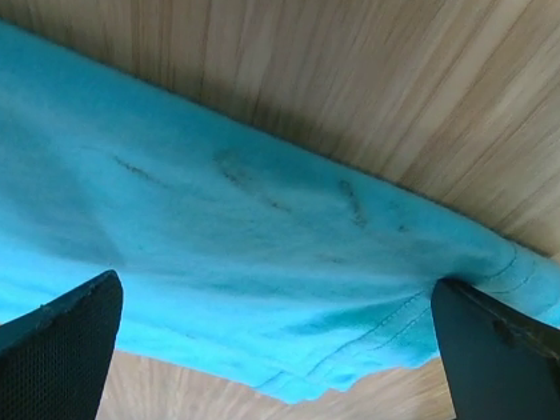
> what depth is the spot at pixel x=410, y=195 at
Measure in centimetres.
11 centimetres.
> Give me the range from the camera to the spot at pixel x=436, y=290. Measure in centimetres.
14 centimetres.
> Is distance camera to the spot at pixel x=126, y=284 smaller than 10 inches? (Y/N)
Y.
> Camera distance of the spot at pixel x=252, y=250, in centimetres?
13 centimetres.
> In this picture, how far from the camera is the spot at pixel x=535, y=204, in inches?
4 inches.
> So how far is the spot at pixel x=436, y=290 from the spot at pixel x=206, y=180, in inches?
3 inches.
